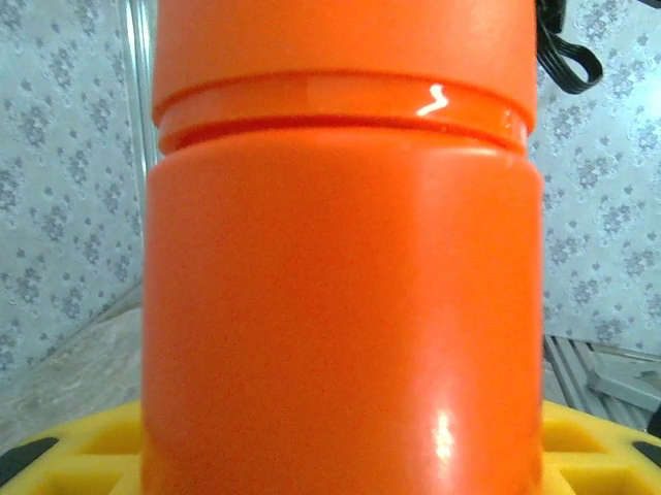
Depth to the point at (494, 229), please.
4.9 centimetres
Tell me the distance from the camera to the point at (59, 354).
55.5 centimetres
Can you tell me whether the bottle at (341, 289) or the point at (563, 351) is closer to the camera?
the bottle at (341, 289)
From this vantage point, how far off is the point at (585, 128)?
50.5 centimetres
